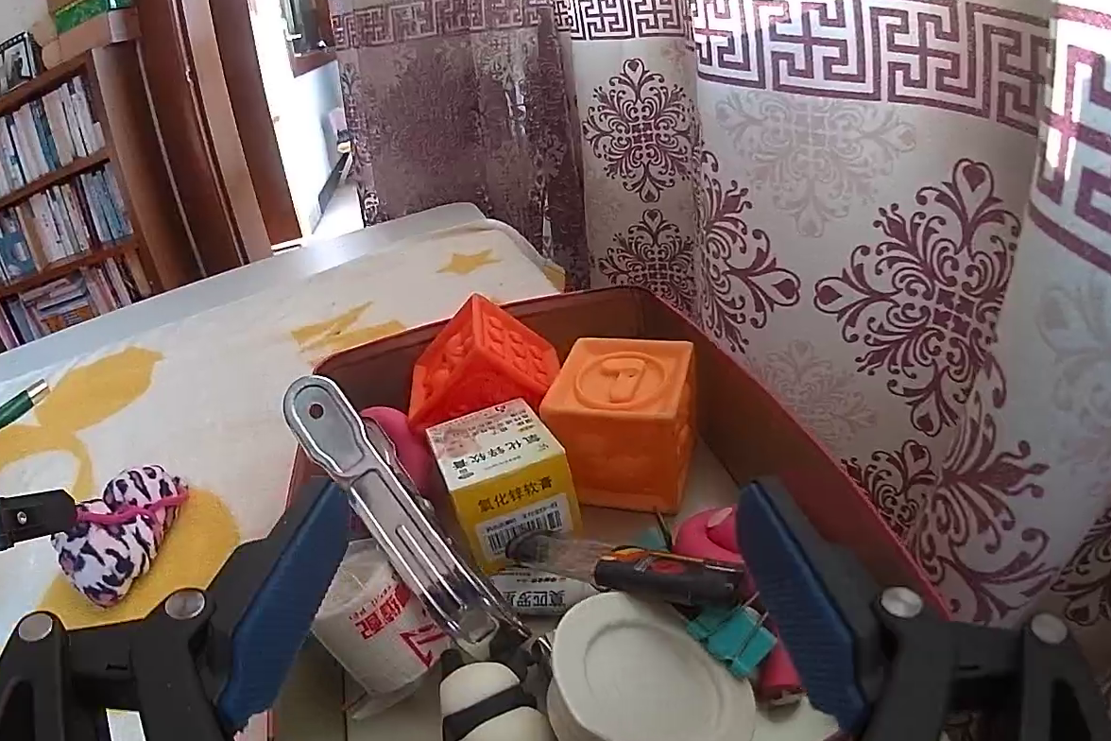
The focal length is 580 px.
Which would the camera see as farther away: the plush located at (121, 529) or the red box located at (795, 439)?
plush
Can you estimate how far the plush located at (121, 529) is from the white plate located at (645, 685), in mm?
248
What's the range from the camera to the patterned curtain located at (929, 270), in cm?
22.9
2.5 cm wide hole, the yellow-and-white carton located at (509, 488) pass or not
No
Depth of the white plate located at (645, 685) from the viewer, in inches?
5.3
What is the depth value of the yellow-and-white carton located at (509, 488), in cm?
20.0
